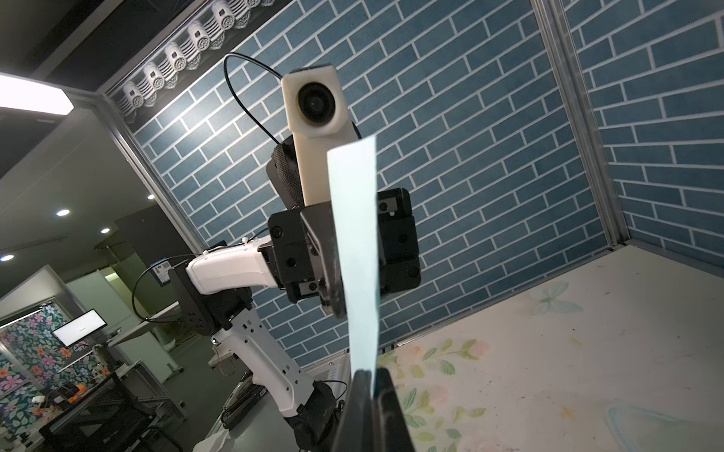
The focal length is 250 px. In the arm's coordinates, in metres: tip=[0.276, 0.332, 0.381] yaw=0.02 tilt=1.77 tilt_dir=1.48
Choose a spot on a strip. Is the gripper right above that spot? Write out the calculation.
Strip: at (354, 235)
Where the gripper would land: (367, 379)
Offset right in the image ≈ 0.020 m (measured in the arm's xy plane; from this camera angle, the point appears left of the landing spot)
Offset up in the image ≈ -0.004 m
Image right, in the arm's axes = (cos(yaw), sin(yaw)) = (cos(0.02), sin(0.02)) = (1.000, 0.020)
Image up, in the arm's axes = (-sin(yaw), cos(yaw)) = (-0.020, 1.000)
Move = offset right × image right + offset up × image up = 0.020 × (1.000, 0.020) + (-0.004) × (-0.020, 1.000) = (0.020, -0.004) m
Goal = tip + move = (0.276, 0.332) + (0.020, -0.004) = (0.296, 0.328) m
Distance to move = √(0.020² + (-0.004)²) = 0.02040 m
Lined up (within 0.02 m)? 0.02040 ≥ 0.02, so no
